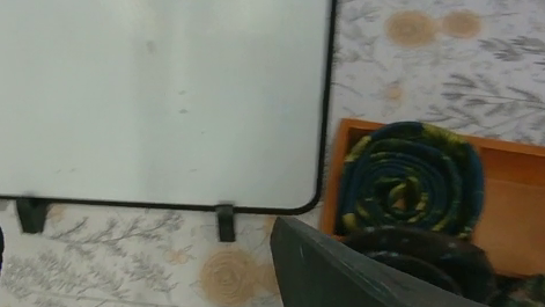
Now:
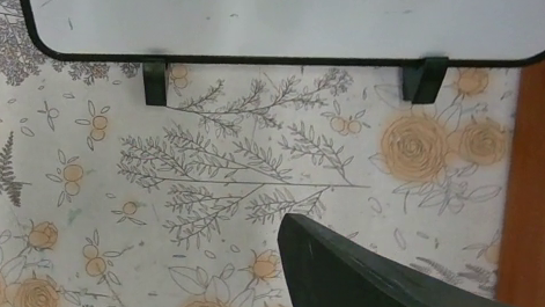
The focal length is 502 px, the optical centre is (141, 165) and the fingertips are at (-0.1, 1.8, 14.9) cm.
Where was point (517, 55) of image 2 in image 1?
[288, 205]
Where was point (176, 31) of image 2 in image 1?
[41, 180]
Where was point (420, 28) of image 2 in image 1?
[206, 182]
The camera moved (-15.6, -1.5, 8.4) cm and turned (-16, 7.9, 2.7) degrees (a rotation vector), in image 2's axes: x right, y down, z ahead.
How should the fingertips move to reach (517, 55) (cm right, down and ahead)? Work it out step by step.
Same point in image 1: (288, 205)
Lens distortion: small
Without the rotation = (288, 205) rotated by (16, -7.9, -2.7) degrees = (215, 59)
Shift in x = 215 - 517 = -302 px
Pixels from centre = 215 - 141 = 74 px
Depth = (focal length · move right - pixels from centre · move ahead) / shift = (502 · (-15.6) - 74 · 8.4) / (-302) = (-7831.2 - 621.6) / (-302) = -8452.8 / (-302) = 28.0 cm
Right of the camera ≈ 21.3 cm
Down from the camera ≈ -6.3 cm
From the fingertips = (right, down, depth) - fingertips = (21.3, -6.3, 28.0) - (-0.1, 1.8, 14.9) = (21.4, -8.1, 13.1) cm
Is that point where the fingertips would close? no
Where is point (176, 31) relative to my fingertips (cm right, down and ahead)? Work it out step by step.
Same point in image 1: (41, 180)
Lens distortion: small
Without the rotation = (41, 180) rotated by (16, -7.9, -2.7) degrees = (-41, 42)
Shift in x = -41 - 176 = -217 px
Pixels from centre = -41 - 141 = -182 px
Depth = (focal length · move right - pixels from centre · move ahead) / shift = (502 · (-15.6) - (-182) · 8.4) / (-217) = (-7831.2 - (-1528.8)) / (-217) = -6302.4 / (-217) = 29.0 cm
Right of the camera = (x - centre x) · depth / focal length = (176 - 141) · 29.0 / 502 = 2.0 cm
Down from the camera = (y - centre y) · depth / focal length = (31 - 165) · 29.0 / 502 = -7.7 cm
From the fingertips = (right, down, depth) - fingertips = (2.0, -7.7, 29.0) - (-0.1, 1.8, 14.9) = (2.1, -9.5, 14.1) cm
Is that point where the fingertips would close? no
